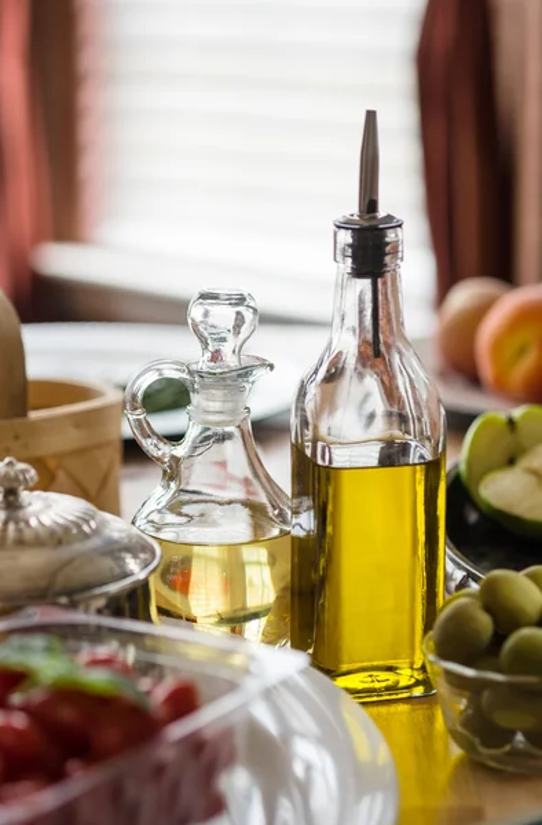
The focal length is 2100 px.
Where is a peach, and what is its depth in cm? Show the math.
Pixel: (465, 321)
Edges: (449, 366), (480, 278)
Apparent size = sqrt((480 - 449)^2 + (366 - 278)^2) = 93 px
True size ≈ 7.4 cm
Distance from the camera = focal length * true size / apparent size = 2100 * 7.4 / 93 = 167.1 cm
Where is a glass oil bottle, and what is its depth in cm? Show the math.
Pixel: (369, 470)
Edges: (369, 112), (369, 697)
Apparent size = 697 - 112 = 585 px
True size ≈ 25.3 cm
Distance from the camera = focal length * true size / apparent size = 2100 * 25.3 / 585 = 90.8 cm
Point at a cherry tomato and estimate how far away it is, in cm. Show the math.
Pixel: (63, 717)
Edges: (32, 690), (90, 739)
Apparent size = sqrt((90 - 32)^2 + (739 - 690)^2) = 76 px
True size ≈ 2.6 cm
Distance from the camera = focal length * true size / apparent size = 2100 * 2.6 / 76 = 71.8 cm
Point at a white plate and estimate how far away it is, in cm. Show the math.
Pixel: (165, 343)
Edges: (25, 348), (306, 367)
Apparent size = sqrt((306 - 25)^2 + (367 - 348)^2) = 282 px
True size ≈ 23.2 cm
Distance from the camera = focal length * true size / apparent size = 2100 * 23.2 / 282 = 172.8 cm
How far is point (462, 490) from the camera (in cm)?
112.6
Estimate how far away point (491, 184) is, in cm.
233.6
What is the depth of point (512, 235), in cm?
236.5
